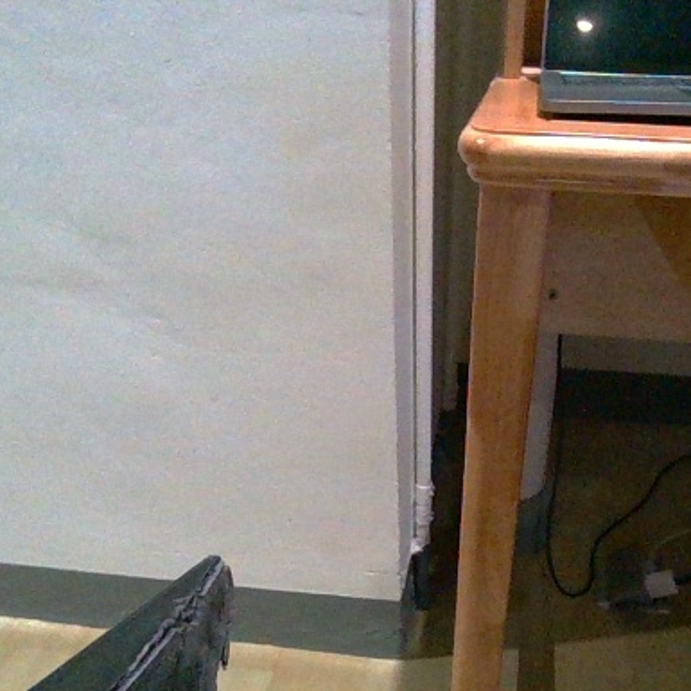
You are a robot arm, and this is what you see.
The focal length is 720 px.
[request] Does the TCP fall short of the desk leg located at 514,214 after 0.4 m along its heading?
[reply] nope
